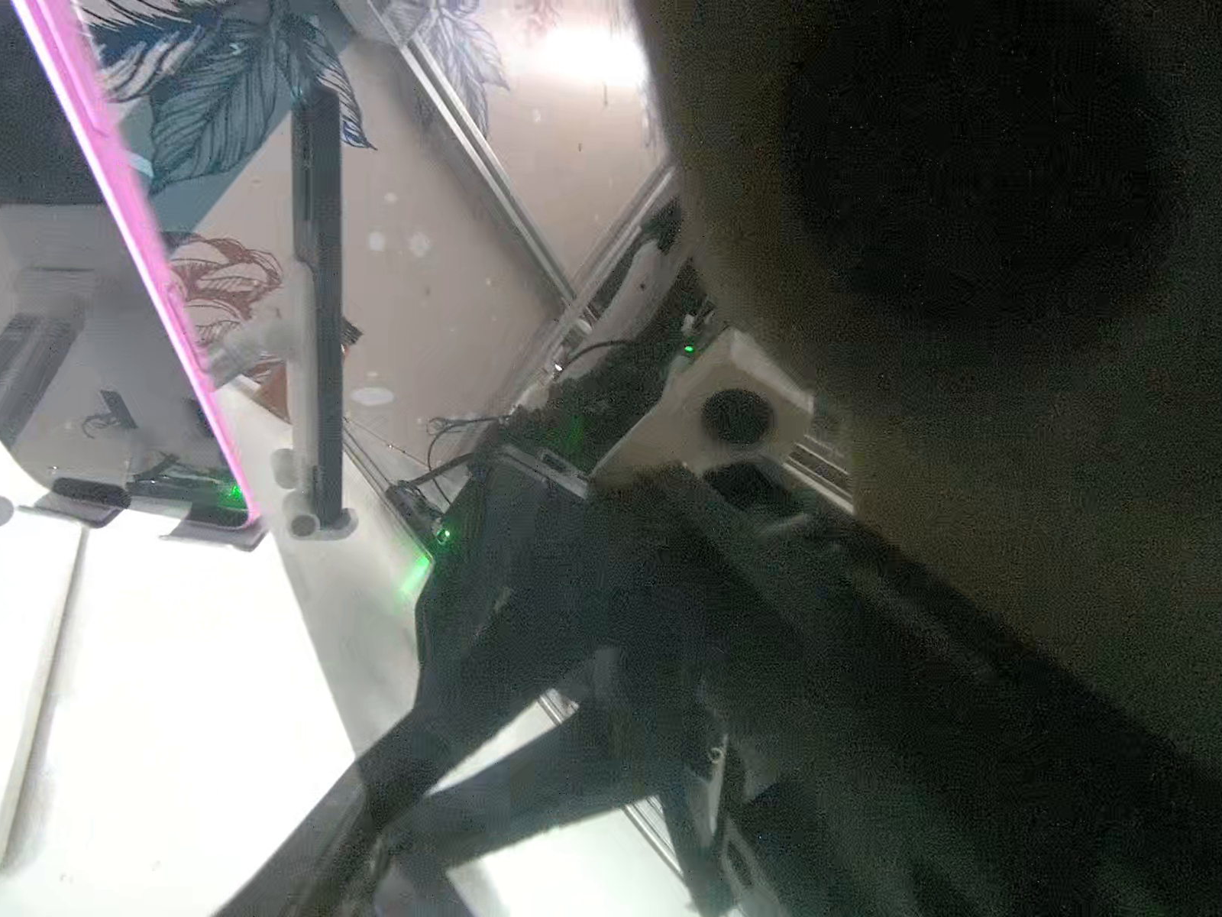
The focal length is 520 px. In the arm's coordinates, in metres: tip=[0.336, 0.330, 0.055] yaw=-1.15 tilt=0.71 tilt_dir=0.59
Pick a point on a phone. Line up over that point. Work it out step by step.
Phone: pixel (5, 234)
Spot straight below the gripper: (581, 746)
Error right in the picture ≈ -0.101 m
Error up in the picture ≈ 0.085 m
Picture right, in the arm's axes = (cos(yaw), sin(yaw)) = (cos(-1.15), sin(-1.15)) = (0.408, -0.913)
Picture up, in the arm's axes = (-sin(yaw), cos(yaw)) = (0.913, 0.408)
Move = error right × picture right + error up × picture up = -0.101 × (0.408, -0.913) + 0.085 × (0.913, 0.408) = (0.036, 0.127) m
Target = tip + move = (0.336, 0.330) + (0.036, 0.127) = (0.372, 0.457) m
Length of the move = √(0.036² + 0.127²) = 0.132 m
Already lined up (within 0.02 m)? 0.132 ≥ 0.02, so no
